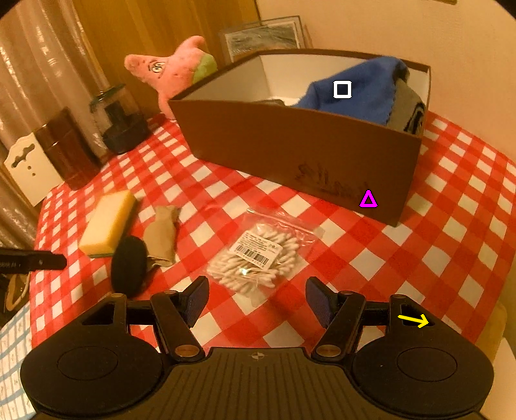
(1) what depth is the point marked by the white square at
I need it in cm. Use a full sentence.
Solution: The point marked by the white square has a depth from the camera of 31.8 cm.
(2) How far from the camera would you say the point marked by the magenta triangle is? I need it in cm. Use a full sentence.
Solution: From the viewpoint of this photo, the point marked by the magenta triangle is 22.8 cm away.
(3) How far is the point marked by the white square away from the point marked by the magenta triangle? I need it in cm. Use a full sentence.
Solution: The direct distance between the point marked by the white square and the point marked by the magenta triangle works out to 20.5 cm.
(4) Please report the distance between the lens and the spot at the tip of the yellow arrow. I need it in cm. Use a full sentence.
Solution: In camera coordinates, the spot at the tip of the yellow arrow has a depth of 6.4 cm.
